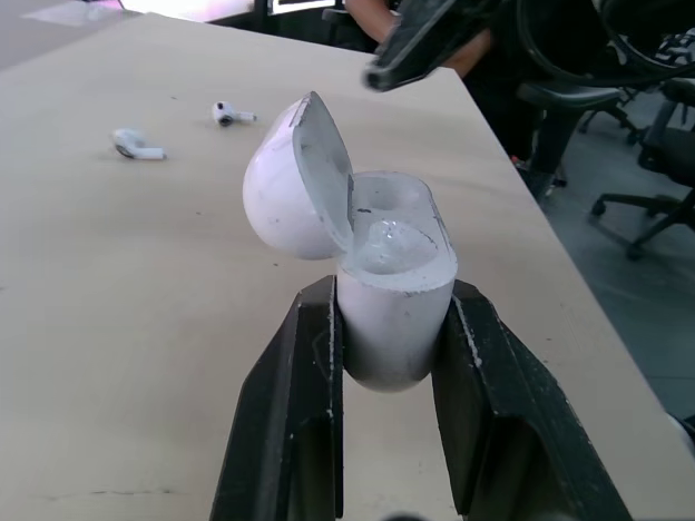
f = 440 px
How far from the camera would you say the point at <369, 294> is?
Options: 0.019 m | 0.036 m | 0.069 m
0.069 m
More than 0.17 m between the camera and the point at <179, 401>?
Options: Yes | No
No
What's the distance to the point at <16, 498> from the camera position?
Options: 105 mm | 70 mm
105 mm
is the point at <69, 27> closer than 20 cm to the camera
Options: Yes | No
No
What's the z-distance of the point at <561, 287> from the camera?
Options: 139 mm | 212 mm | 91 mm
212 mm
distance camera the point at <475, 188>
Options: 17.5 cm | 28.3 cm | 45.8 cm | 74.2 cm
28.3 cm
